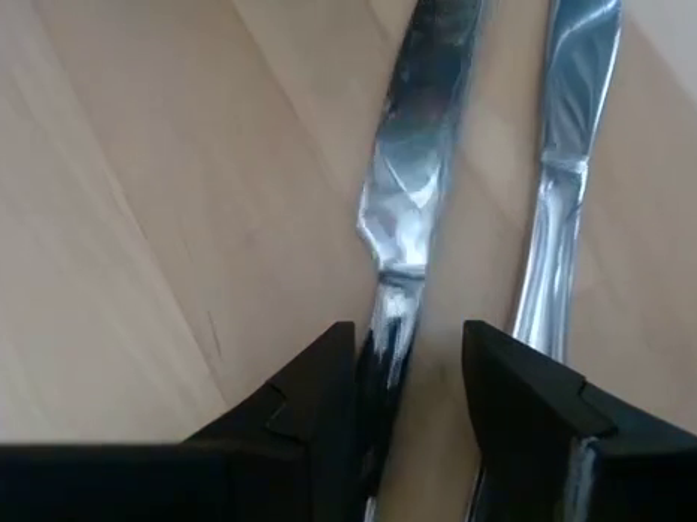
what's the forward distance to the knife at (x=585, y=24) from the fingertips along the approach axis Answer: The knife at (x=585, y=24) is 5.0 cm ahead.
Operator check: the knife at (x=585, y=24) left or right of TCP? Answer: Should be right.
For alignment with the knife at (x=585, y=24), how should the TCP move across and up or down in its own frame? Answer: It's 5.0 cm right and 7.2 cm up.
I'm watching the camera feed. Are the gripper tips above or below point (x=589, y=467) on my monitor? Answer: In the photo, the gripper tips are above point (x=589, y=467).
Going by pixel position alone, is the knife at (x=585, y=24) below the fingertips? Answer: No.
